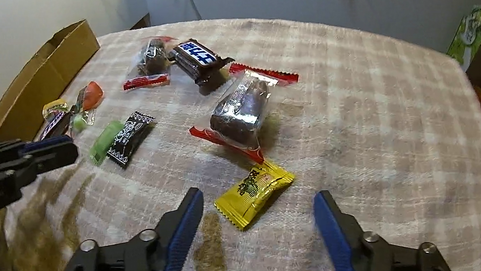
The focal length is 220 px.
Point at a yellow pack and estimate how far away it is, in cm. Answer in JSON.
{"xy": [244, 200], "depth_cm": 12.8}
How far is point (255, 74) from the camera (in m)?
0.153
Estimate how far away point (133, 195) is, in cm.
14.1
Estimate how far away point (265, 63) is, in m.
0.209
